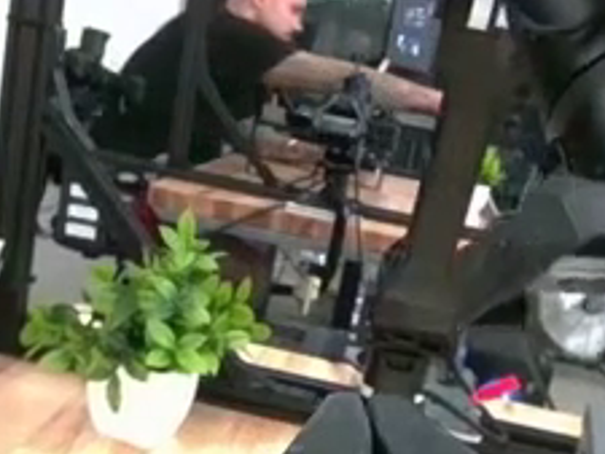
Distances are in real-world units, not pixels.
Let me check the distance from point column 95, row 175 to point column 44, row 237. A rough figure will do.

About 0.09m.

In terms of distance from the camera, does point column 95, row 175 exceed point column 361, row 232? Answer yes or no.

No.

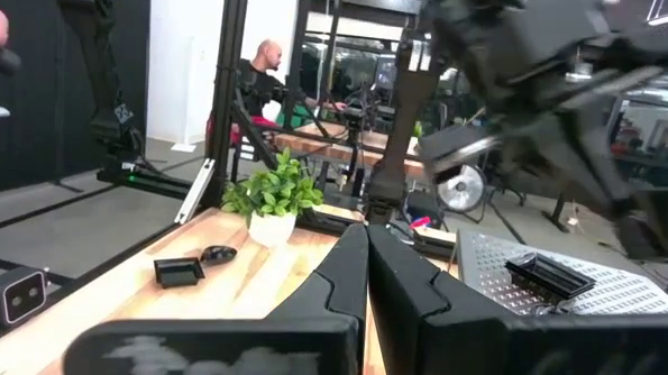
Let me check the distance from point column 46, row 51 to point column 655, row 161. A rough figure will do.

About 6.16m.

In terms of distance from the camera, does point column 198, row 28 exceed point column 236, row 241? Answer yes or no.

Yes.

